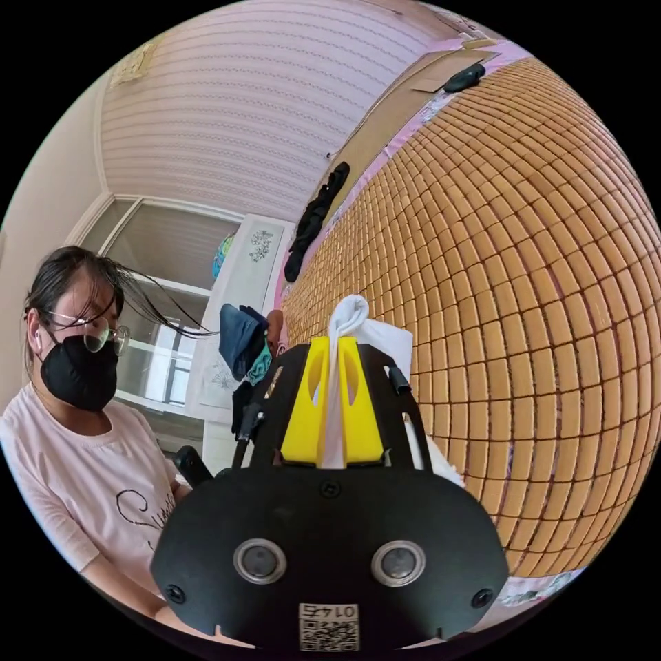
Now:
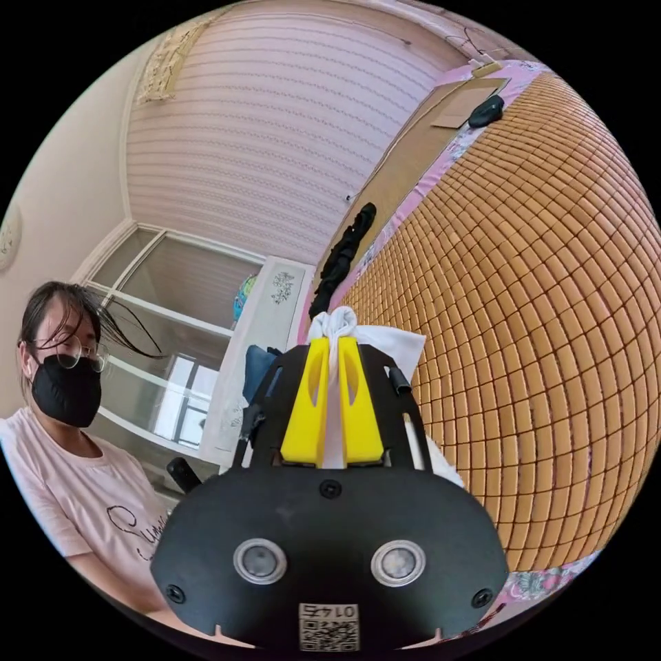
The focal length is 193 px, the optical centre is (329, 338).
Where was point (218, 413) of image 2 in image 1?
[200, 370]
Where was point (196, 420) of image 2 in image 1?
[183, 380]
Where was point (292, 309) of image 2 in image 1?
[270, 267]
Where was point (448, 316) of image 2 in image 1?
[389, 278]
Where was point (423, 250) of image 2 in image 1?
[379, 212]
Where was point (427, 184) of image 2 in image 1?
[395, 146]
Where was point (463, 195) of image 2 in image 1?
[422, 158]
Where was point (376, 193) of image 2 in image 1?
[352, 152]
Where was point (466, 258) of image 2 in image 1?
[412, 221]
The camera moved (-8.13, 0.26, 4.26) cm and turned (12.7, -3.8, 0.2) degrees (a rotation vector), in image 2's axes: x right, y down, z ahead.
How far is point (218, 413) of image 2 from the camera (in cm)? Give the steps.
Match in image 1: (200, 370)
Lens distortion: too large to triangulate
Depth by eye ≈ 106.3 cm
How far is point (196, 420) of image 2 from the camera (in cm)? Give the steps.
Match in image 1: (183, 380)
Lens distortion: too large to triangulate
Depth by eye ≈ 111.7 cm
